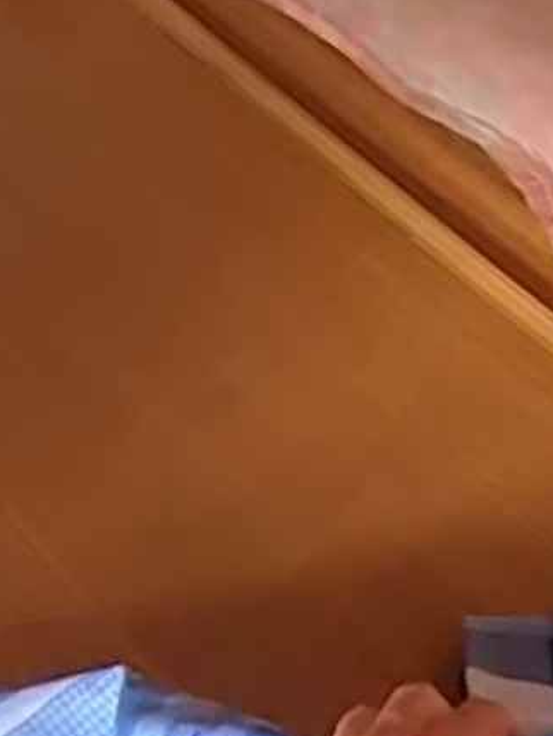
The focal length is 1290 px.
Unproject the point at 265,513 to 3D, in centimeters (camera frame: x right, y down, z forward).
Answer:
(-0.9, 12.5, 109.8)

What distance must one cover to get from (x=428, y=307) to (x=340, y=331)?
3.60 inches

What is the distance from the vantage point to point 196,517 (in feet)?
3.649

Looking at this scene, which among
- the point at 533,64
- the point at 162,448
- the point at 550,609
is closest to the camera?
the point at 550,609

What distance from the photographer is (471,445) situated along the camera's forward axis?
1.155m

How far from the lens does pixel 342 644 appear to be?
104.6cm

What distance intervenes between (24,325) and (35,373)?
58mm

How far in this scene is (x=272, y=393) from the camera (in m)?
1.190

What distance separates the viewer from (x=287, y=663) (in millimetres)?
1041

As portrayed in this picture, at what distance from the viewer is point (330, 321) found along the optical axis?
1.247 metres

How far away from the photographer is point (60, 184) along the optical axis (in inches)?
55.25

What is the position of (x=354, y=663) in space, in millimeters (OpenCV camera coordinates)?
(64, 243, 1043)

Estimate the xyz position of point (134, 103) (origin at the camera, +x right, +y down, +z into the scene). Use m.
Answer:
(-0.155, -0.289, 1.461)

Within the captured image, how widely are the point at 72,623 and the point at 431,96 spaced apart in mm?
710

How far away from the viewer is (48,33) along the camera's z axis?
5.024 feet

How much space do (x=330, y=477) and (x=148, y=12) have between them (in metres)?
0.680

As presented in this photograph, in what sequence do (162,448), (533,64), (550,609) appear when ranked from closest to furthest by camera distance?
1. (550,609)
2. (162,448)
3. (533,64)

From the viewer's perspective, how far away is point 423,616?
1049 millimetres

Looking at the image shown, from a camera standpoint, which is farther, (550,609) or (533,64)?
(533,64)

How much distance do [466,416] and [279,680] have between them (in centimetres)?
30.8

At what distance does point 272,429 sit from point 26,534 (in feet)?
0.764
